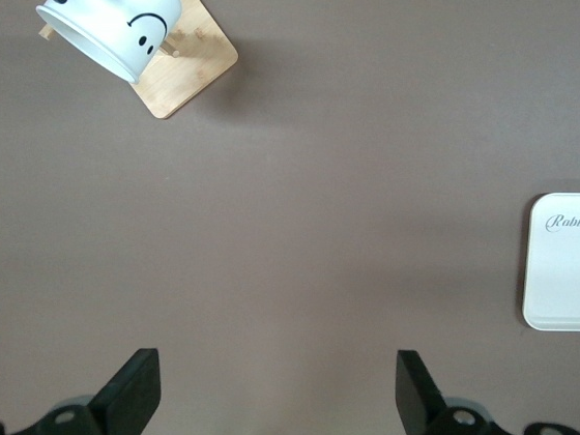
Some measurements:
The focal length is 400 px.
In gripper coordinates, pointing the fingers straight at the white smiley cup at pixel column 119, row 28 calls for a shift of 5.7 inches left and 8.2 inches up.
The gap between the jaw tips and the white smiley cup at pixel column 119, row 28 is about 12.4 inches.
